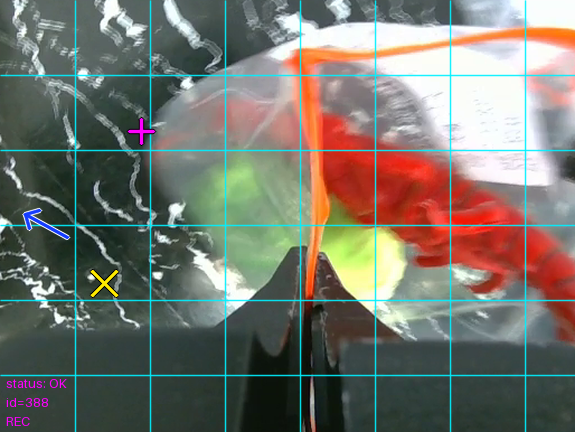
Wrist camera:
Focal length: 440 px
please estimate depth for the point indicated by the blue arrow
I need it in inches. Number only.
13.4
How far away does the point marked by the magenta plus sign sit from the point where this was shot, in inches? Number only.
14.5
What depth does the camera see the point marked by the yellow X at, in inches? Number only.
13.9
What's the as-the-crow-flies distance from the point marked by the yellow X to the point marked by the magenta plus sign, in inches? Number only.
5.0
